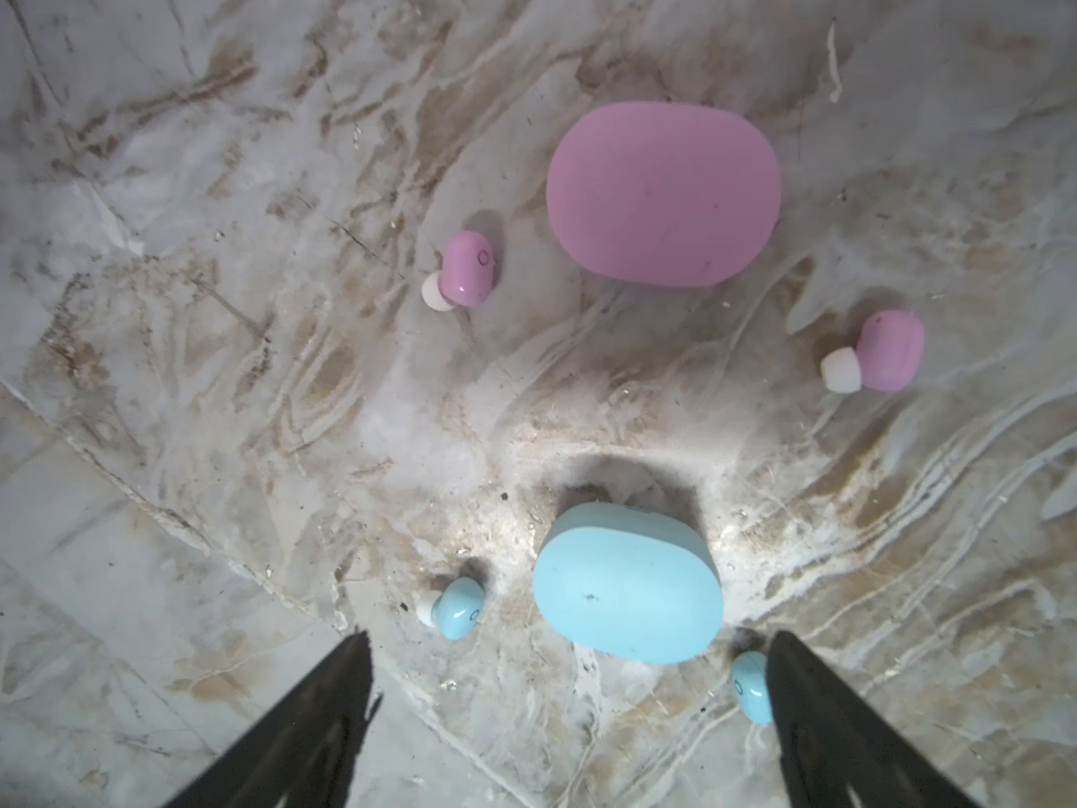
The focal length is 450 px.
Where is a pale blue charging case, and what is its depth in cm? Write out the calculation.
Location: (627, 579)
Edges: (538, 557), (722, 608)
Size in pixels = √((722 − 538)² + (608 − 557)²) = 191 px
Actual size ≈ 5.7 cm
Depth = focal length × actual size / size in pixels = 450 × 5.7 / 191 = 13.4 cm
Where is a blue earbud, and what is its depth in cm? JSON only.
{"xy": [748, 666], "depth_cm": 15.5}
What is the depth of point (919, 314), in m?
0.132
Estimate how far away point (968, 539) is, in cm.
14.3
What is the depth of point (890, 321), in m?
0.124
